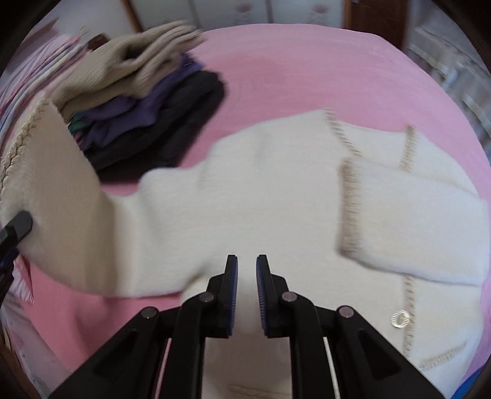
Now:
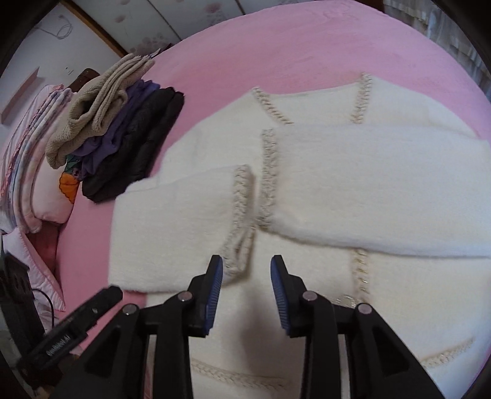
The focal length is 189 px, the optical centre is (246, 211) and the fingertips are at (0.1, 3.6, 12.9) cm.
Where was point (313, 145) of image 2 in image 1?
[381, 182]
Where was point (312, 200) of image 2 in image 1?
[382, 231]
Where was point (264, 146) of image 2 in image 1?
[345, 173]
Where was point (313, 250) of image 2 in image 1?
[377, 274]
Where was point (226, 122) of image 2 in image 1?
[295, 133]
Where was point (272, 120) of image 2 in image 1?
[341, 146]
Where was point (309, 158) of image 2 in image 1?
[379, 194]
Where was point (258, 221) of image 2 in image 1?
[344, 245]
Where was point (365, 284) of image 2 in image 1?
[411, 303]
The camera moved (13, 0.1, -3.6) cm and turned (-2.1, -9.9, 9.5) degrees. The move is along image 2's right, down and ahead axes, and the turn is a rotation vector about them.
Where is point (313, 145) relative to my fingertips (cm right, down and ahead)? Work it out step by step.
Match in image 1: (381, 182)
Lens distortion: too large to triangulate
Depth by eye ≈ 21.3 cm
Right of the camera ≈ 8.3 cm
Down from the camera ≈ -8.3 cm
Offset = (right, down, depth) − fingertips = (8.3, -8.3, 21.3) − (0.1, 3.6, 12.9) = (8.2, -11.9, 8.4) cm
Between the fingers? no
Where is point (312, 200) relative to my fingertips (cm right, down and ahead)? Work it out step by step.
Match in image 1: (382, 231)
Lens distortion: too large to triangulate
Depth by eye ≈ 19.6 cm
Right of the camera ≈ 7.1 cm
Down from the camera ≈ -1.2 cm
Offset = (right, down, depth) − fingertips = (7.1, -1.2, 19.6) − (0.1, 3.6, 12.9) = (7.0, -4.8, 6.7) cm
Between the fingers? no
